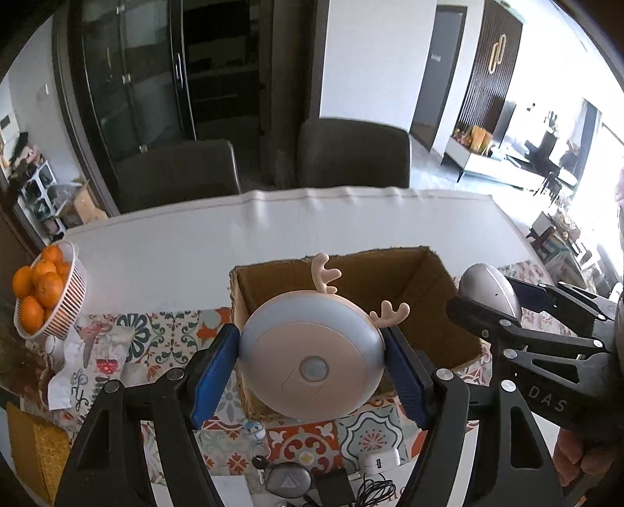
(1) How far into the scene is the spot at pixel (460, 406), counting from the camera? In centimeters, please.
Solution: 5.2 cm.
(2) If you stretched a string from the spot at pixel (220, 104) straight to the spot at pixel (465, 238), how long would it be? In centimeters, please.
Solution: 318.2 cm.
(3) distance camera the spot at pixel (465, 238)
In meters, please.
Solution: 0.507 m.
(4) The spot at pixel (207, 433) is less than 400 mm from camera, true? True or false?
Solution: True.
